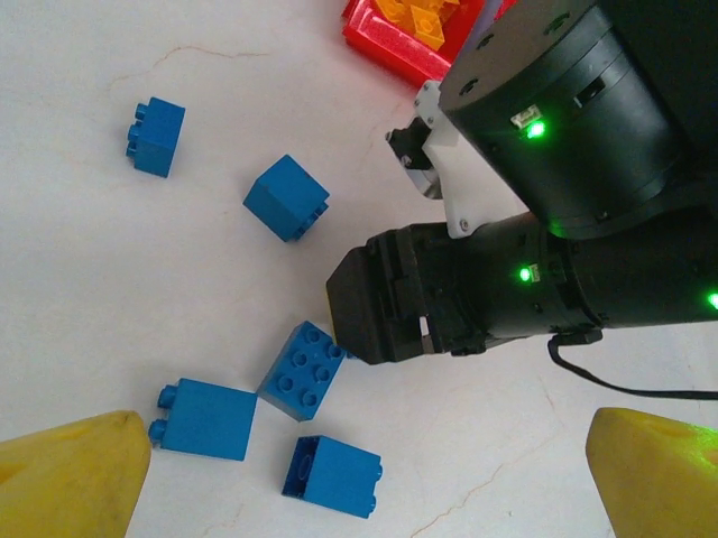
sideways offset the blue lego seen at (153, 137) vs gripper
11.6 cm to the left
How much does the wrist need to advance for the fingertips to be even with the blue brick seen at (210, 417)?
8.5 cm
what depth is the blue lego seen at (153, 137) at
24.0 cm
Do I correct left or right to get aligned with the blue brick seen at (210, 417)?
left
